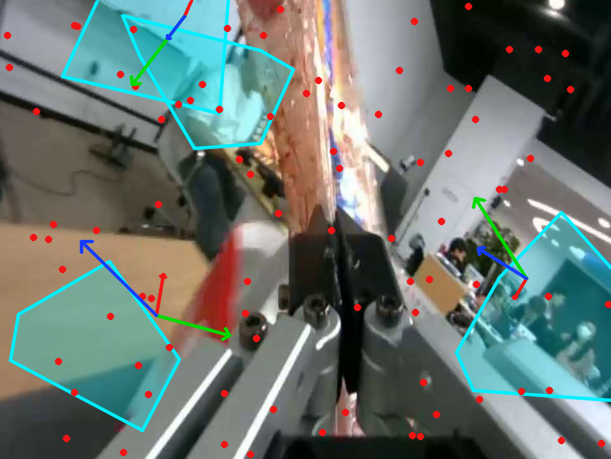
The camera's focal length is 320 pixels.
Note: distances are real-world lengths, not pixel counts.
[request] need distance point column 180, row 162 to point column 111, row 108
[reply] Estimated: 1.19 metres.
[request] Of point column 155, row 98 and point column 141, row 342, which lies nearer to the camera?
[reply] It's point column 141, row 342.
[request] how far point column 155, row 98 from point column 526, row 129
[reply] My estimate is 5.01 metres.
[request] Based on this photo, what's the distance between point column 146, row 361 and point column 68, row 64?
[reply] My estimate is 2.52 metres.
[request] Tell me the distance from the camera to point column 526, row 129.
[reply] I'd say 4.73 metres.
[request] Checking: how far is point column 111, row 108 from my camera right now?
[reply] Close to 2.59 metres.
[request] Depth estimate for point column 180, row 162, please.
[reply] Its depth is about 1.89 metres.
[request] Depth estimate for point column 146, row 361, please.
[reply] 0.52 metres.
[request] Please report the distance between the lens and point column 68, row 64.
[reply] That's 2.27 metres.
